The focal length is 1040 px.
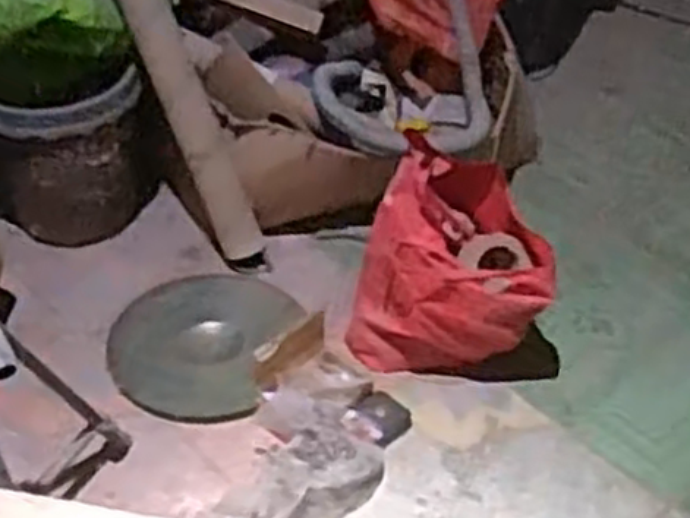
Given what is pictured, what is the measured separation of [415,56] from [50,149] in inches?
24.86

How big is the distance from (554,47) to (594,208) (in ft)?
1.563

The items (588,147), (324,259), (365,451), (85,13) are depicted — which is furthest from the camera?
(588,147)

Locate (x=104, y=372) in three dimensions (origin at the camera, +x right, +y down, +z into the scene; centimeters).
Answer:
(-34.4, 16.5, 152.6)

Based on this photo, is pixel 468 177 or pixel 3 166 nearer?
pixel 468 177

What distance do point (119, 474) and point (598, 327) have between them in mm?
716

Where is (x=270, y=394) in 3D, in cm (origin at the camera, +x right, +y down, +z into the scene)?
(-9.8, 18.0, 137.6)

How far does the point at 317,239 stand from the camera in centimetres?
169.4

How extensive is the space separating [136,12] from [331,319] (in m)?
0.510

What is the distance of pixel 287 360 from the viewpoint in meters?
1.396

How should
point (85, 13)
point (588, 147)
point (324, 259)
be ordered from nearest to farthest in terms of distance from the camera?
point (85, 13)
point (324, 259)
point (588, 147)

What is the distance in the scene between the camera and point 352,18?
6.082ft

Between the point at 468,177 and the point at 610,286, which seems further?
the point at 610,286

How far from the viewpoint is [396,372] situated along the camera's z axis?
147.7 centimetres

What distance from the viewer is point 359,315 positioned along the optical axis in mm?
1483

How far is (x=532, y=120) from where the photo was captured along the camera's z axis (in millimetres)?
1940

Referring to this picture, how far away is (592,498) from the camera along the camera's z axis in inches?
51.85

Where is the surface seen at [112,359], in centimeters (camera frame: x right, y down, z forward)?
(-33.2, 14.5, 151.7)

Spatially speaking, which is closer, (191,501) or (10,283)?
(191,501)

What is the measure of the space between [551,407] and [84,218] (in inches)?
30.26

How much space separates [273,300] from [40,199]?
38.0 centimetres

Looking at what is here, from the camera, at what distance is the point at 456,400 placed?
144.4 cm

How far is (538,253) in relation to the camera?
1373mm
